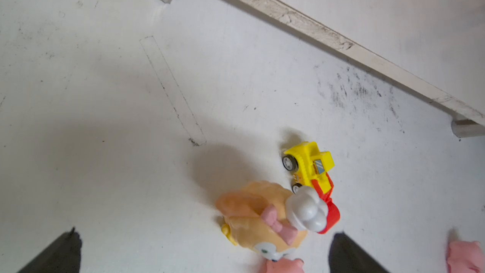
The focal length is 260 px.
| orange animal in frame | Yes. |
| tool tip to the yellow-red vehicle (millimeters) | 148 |
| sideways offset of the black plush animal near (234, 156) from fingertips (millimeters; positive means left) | Not in the image. |
